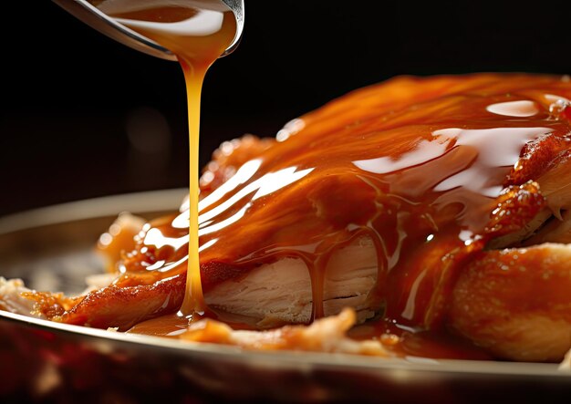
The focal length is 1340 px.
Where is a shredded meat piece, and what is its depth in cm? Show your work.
Position in the image: (290, 336)
Endpoints: (182, 334), (389, 352)
Size in pixels = √((389 - 182)² + (352 - 334)²) = 208 px
Real size ≈ 6.0 cm
Distance = focal length · real size / size in pixels = 1340 · 6.0 / 208 = 38.7 cm
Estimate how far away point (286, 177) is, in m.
0.47
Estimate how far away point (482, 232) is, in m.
0.43
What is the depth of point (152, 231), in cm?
49.8
